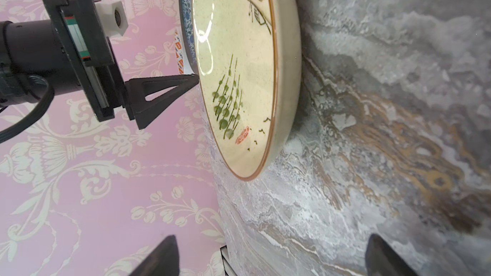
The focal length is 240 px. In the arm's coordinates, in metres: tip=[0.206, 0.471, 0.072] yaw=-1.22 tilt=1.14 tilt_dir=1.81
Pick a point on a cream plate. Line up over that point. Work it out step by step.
Cream plate: at (245, 23)
Spot straight below the gripper: (370, 204)
Offset right in the image: about -0.132 m
Offset up in the image: about 0.073 m
Image right, in the arm's axes = (cos(yaw), sin(yaw)) = (cos(-1.22), sin(-1.22)) = (0.344, -0.939)
Image up, in the arm's axes = (-sin(yaw), cos(yaw)) = (0.939, 0.344)
Move = offset right * image right + offset up * image up = -0.132 * (0.344, -0.939) + 0.073 * (0.939, 0.344) = (0.023, 0.149) m
Goal = tip + move = (0.206, 0.471) + (0.023, 0.149) = (0.229, 0.620) m
Distance to move = sqrt(0.023^2 + 0.149^2) = 0.151 m
Lined up before the move (within 0.02 m)? 0.151 >= 0.02, so no
